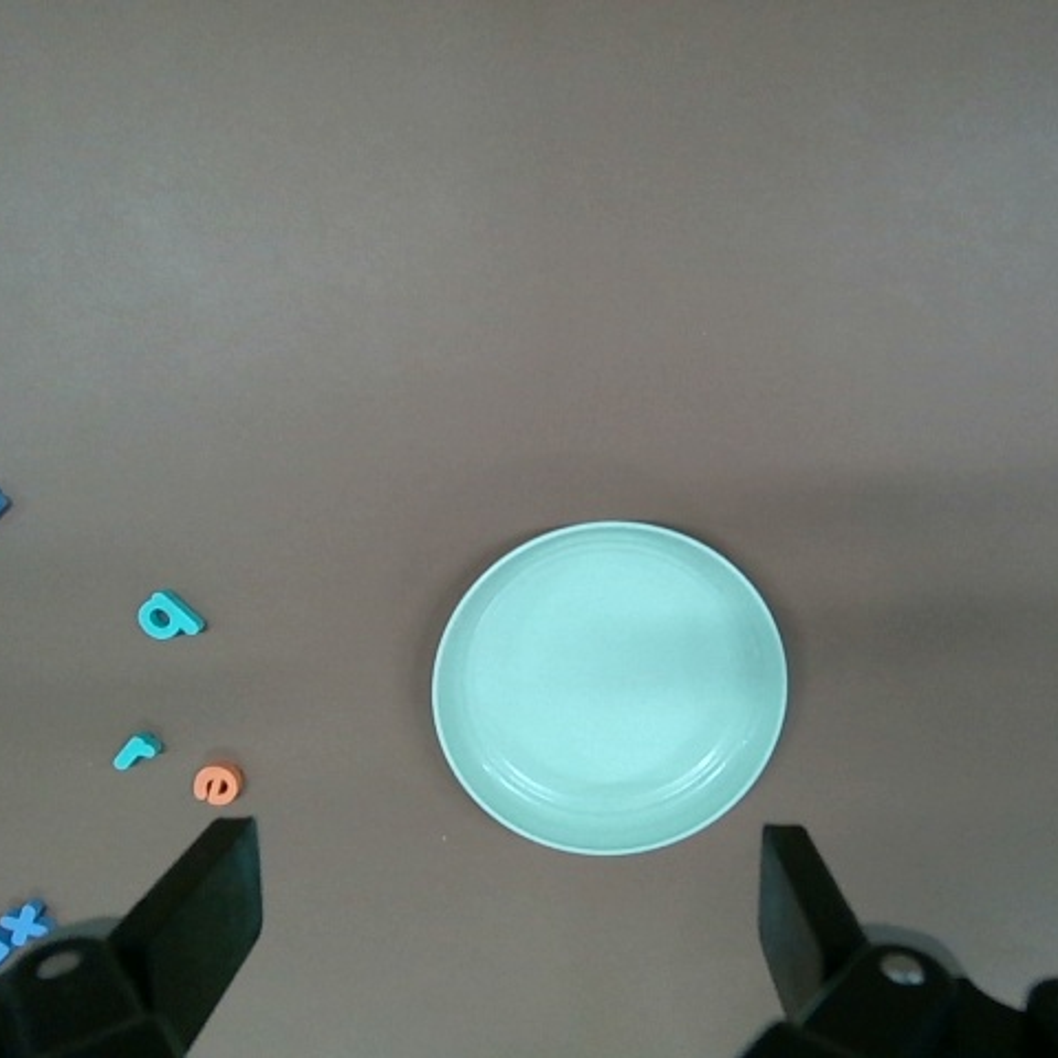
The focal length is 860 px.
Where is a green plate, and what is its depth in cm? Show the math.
Position in the image: (609, 684)
Opposite edges: (433, 688), (785, 688)
Span in the image = 785 - 433 = 352 px
Physical span ≈ 19.8 cm
Distance = focal length · physical span / span in the image = 860 · 19.8 / 352 = 48.4 cm
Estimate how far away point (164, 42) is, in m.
0.43
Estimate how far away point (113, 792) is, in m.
0.51
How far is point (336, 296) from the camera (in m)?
0.45
